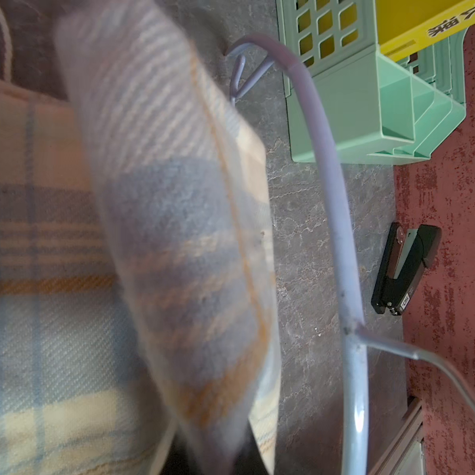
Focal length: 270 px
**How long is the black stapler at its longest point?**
136 mm

